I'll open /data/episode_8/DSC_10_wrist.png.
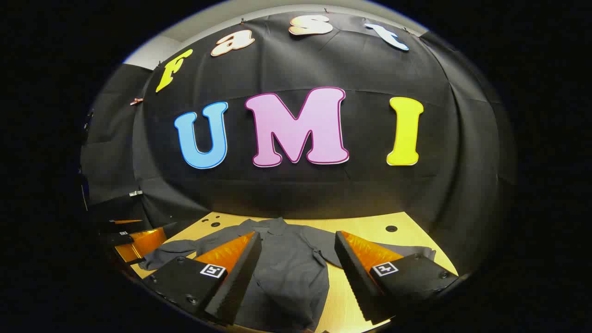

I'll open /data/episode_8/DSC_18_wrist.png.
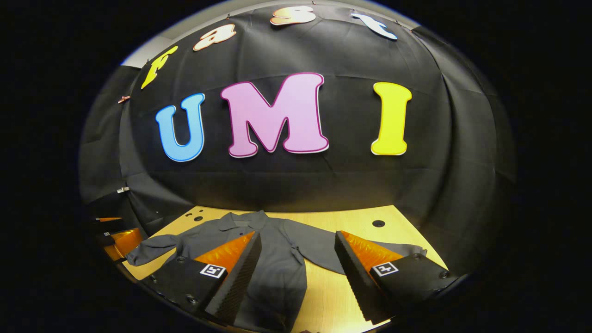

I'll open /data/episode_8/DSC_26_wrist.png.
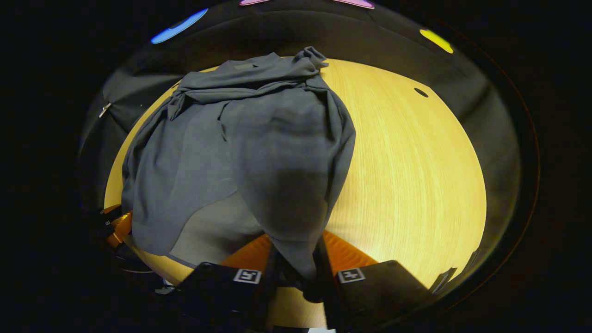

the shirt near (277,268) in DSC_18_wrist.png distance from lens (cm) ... 30.2
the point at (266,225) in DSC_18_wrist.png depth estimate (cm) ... 52.5
